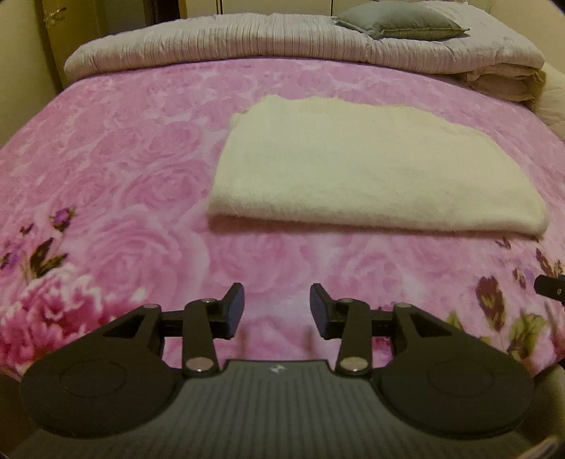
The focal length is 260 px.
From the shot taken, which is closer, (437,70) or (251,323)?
(251,323)

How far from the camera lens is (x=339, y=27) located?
578 mm

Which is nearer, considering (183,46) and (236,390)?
(236,390)

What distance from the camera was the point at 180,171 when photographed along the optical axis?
0.296 metres

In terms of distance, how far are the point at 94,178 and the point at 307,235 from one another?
0.305 metres

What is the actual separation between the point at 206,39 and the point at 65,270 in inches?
27.12

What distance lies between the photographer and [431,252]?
0.694 ft

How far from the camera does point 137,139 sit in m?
0.351

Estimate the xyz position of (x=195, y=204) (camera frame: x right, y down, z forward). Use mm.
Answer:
(-88, -28, 258)

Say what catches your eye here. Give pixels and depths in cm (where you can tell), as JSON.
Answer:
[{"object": "pink floral blanket", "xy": [123, 159], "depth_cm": 31.8}, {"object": "grey pillow", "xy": [399, 21]}, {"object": "cream fuzzy garment", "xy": [371, 165]}, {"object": "rolled grey-lilac quilt", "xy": [265, 46], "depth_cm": 58.4}]

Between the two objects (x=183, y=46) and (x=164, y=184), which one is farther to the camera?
(x=183, y=46)

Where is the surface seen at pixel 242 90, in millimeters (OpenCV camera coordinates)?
(-74, -282, 458)

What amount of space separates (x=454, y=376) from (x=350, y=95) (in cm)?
51.6

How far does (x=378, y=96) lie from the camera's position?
457mm

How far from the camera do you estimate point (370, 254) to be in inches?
8.33

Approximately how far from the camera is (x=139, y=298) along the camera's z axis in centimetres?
18.7

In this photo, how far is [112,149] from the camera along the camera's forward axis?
336 mm

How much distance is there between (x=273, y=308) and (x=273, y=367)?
0.127 metres
